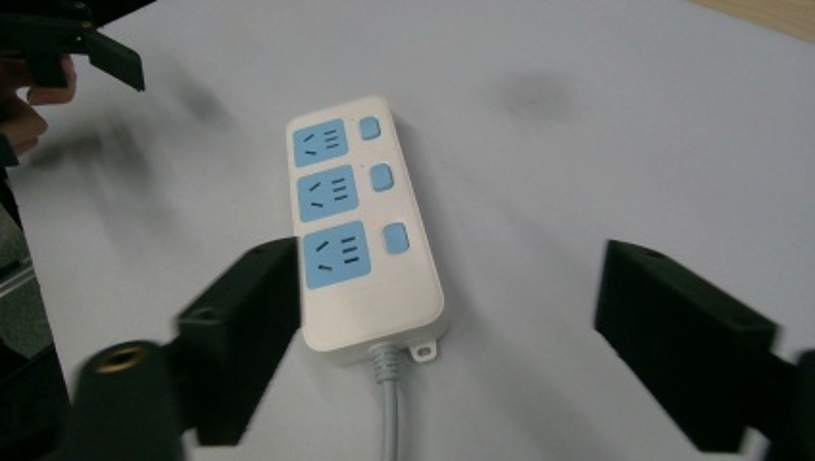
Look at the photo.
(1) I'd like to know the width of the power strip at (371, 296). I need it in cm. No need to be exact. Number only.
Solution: 7
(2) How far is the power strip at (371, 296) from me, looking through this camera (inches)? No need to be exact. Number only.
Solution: 8
